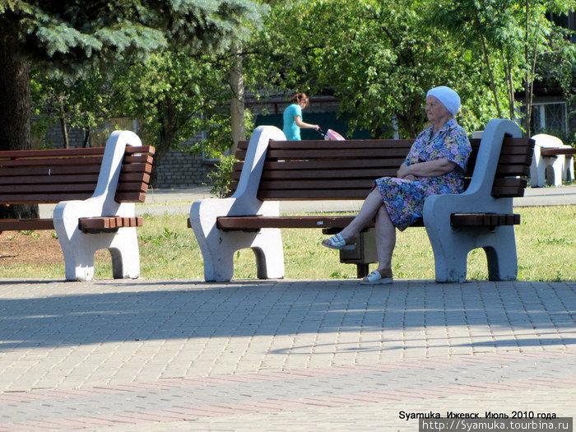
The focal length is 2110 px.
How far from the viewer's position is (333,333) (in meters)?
12.7

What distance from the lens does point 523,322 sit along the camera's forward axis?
12977mm

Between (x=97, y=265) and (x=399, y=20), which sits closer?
(x=97, y=265)

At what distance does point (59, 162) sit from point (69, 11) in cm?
704

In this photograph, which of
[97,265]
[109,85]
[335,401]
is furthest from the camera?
[109,85]

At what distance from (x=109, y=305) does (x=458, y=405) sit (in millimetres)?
7300

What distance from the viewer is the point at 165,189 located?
7569 cm

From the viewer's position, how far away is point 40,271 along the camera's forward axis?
23.2 meters

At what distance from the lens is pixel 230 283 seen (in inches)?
734

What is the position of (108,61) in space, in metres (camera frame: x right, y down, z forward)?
(-2.43, -2.09, 28.53)

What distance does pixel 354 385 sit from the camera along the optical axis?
996cm

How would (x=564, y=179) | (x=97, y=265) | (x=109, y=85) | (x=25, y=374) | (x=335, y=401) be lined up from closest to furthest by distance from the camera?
(x=335, y=401)
(x=25, y=374)
(x=97, y=265)
(x=564, y=179)
(x=109, y=85)

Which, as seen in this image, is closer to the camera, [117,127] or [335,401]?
[335,401]

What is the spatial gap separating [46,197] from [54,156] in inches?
21.2

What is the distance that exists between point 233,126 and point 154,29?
1471 inches

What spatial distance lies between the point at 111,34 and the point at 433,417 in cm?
1937

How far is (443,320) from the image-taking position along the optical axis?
523 inches

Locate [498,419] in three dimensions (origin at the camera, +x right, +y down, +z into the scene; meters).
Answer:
(0.83, 0.80, 8.34)

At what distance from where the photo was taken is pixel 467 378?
9953 mm

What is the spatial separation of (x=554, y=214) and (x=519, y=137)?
535 inches

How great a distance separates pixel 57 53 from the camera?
27.8 meters

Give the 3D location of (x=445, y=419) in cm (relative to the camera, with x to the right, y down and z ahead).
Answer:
(63, 81, 839)
